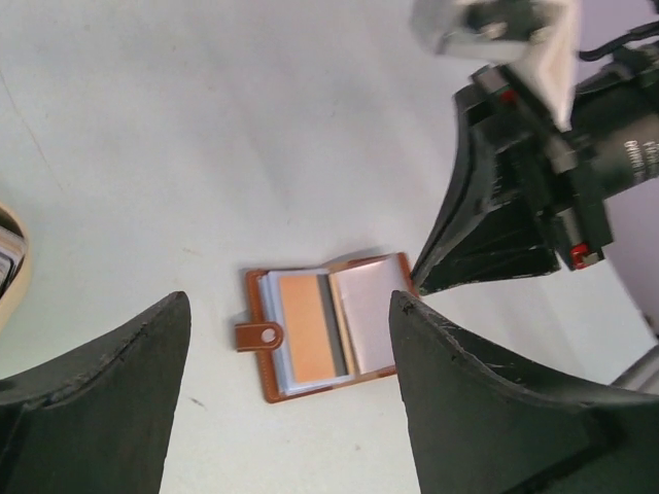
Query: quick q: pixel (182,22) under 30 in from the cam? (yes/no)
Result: Yes
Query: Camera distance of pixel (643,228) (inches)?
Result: Approx. 26.9 in
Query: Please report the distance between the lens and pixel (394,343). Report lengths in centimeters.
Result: Approx. 14.2 cm
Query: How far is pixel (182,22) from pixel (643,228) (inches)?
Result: Approx. 26.9 in
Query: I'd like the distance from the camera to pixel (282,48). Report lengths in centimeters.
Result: Approx. 49.0 cm
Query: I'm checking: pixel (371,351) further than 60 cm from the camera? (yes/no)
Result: No
